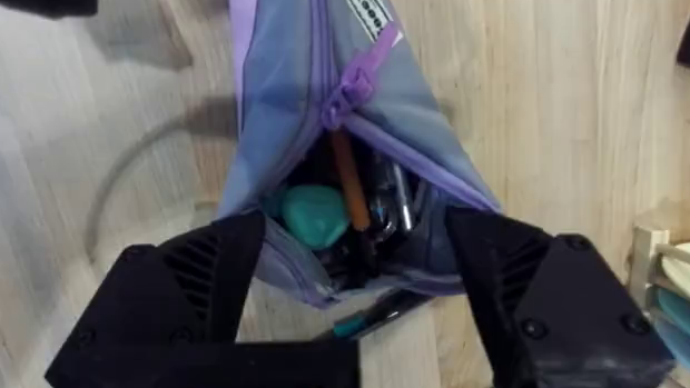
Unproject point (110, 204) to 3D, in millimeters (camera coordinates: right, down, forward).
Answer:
(-141, 6, 248)

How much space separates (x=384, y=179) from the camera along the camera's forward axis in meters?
0.23

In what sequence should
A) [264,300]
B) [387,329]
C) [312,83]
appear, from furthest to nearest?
[387,329] > [264,300] > [312,83]

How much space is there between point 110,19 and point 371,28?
14.7cm

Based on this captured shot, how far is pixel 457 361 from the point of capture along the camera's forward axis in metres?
0.31

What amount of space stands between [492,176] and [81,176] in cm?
26.1

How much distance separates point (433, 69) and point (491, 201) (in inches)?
4.03

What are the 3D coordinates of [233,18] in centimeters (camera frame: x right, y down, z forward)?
(-6.2, -9.8, 22.6)

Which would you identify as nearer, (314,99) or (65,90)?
(314,99)

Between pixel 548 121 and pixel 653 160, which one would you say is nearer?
pixel 548 121

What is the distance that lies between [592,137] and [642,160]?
0.05m

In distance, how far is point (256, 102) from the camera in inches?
8.32

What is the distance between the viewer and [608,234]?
1.016ft

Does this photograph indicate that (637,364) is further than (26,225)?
No

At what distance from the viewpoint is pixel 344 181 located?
22.3 cm

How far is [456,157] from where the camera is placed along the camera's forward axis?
0.20m

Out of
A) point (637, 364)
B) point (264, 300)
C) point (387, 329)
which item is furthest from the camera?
point (387, 329)

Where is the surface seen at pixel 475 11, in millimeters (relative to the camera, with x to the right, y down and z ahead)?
(83, -116, 255)

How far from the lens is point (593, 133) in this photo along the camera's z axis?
0.945 feet

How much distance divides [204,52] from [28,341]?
0.21m

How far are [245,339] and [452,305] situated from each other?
0.494ft

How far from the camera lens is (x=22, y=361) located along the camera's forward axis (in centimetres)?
26.2

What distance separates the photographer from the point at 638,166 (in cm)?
30.0
